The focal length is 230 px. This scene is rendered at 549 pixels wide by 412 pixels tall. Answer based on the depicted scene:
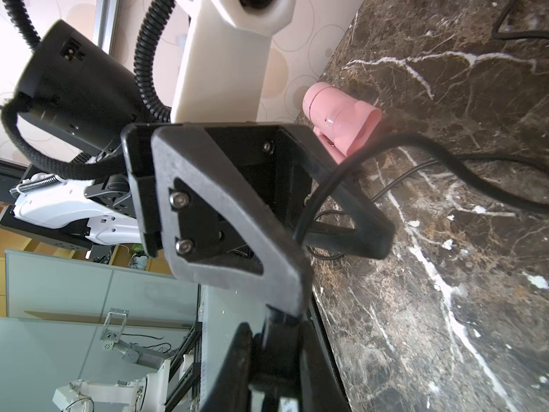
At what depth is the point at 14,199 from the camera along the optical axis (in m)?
0.29

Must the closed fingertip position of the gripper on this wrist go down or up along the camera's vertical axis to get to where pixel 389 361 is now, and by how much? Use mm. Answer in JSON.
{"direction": "down", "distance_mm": 102}

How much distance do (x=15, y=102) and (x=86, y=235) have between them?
236 mm

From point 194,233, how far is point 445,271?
23.6 centimetres

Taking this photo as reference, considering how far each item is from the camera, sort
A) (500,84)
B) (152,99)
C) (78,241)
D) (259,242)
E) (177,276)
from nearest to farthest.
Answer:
(259,242), (177,276), (152,99), (500,84), (78,241)

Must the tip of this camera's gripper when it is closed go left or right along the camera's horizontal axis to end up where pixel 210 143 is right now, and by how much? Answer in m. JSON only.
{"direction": "left", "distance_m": 0.027}

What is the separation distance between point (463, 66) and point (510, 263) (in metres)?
0.20

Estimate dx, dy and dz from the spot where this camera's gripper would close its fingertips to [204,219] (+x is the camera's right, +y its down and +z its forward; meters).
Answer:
(-0.033, -0.044, 0.010)

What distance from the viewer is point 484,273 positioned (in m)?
0.20

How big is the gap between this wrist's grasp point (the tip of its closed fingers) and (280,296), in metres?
0.03

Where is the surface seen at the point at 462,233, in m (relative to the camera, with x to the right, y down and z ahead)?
(0.176, 0.024, 0.217)

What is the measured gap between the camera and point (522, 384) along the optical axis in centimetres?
16.3

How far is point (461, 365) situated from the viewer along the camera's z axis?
0.633 feet

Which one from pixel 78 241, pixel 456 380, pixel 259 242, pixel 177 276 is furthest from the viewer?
pixel 78 241

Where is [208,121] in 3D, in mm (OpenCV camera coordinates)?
(-38, -45, 131)

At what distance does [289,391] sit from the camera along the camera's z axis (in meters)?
0.08

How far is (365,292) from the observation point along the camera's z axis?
28.7 cm

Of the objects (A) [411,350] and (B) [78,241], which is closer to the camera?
(A) [411,350]

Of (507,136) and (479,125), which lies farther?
(479,125)

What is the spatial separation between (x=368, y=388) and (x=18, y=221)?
17.85 inches

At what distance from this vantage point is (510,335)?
17.4cm

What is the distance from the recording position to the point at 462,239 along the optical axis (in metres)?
0.21

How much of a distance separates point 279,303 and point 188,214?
5.4 cm

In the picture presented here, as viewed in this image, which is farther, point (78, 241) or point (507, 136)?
point (78, 241)

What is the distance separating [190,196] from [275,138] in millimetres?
58

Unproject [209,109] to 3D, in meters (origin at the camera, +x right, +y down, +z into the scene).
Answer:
(-0.036, -0.049, 0.126)

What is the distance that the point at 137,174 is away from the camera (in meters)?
0.10
